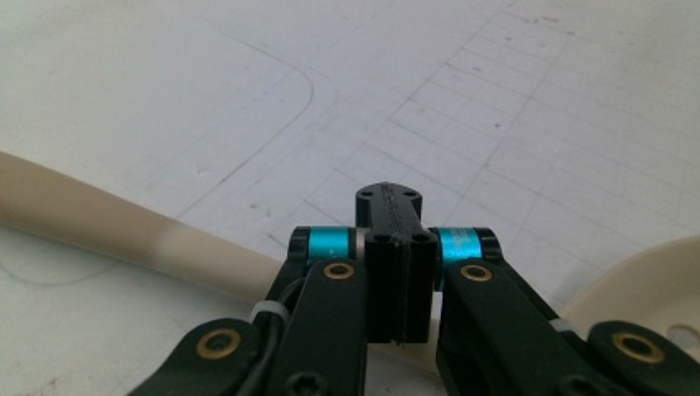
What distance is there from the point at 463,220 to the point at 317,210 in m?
0.054

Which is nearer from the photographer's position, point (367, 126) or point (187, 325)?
point (187, 325)

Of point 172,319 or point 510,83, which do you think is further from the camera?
point 510,83

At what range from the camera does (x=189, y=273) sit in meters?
0.097

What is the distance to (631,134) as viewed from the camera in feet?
0.542

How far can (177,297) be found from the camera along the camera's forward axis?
11.2 centimetres

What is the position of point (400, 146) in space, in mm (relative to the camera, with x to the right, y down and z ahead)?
(22, -23, 155)

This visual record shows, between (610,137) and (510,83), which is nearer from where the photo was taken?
(610,137)

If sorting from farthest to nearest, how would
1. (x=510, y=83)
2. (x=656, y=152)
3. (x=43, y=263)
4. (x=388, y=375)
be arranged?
1. (x=510, y=83)
2. (x=656, y=152)
3. (x=43, y=263)
4. (x=388, y=375)

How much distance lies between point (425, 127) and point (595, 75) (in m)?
0.109

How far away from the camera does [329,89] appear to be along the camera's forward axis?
6.99 inches

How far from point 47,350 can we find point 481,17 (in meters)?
0.264

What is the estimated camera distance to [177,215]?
0.429ft

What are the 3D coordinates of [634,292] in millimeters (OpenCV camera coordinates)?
(74, 25, 93)

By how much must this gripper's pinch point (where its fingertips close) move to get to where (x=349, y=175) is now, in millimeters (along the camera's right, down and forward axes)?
(-10, -16, 31)

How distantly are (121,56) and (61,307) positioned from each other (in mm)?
140

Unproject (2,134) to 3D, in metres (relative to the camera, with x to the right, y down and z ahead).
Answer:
(-0.149, -0.027, 0.152)

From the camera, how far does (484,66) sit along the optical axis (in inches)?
7.62

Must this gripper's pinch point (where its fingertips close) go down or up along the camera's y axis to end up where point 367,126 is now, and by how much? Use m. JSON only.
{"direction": "up", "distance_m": 0.040}

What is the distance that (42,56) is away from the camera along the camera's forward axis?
0.187 metres

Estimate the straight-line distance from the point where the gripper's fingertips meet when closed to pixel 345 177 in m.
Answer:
0.036

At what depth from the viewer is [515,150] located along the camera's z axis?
0.511ft

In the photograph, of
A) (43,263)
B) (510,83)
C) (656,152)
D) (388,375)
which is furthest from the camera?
(510,83)

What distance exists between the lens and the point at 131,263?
11.9 cm

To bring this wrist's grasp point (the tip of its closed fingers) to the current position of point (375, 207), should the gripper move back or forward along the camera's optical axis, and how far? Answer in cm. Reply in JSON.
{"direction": "back", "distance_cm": 3.0}

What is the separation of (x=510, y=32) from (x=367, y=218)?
0.193m
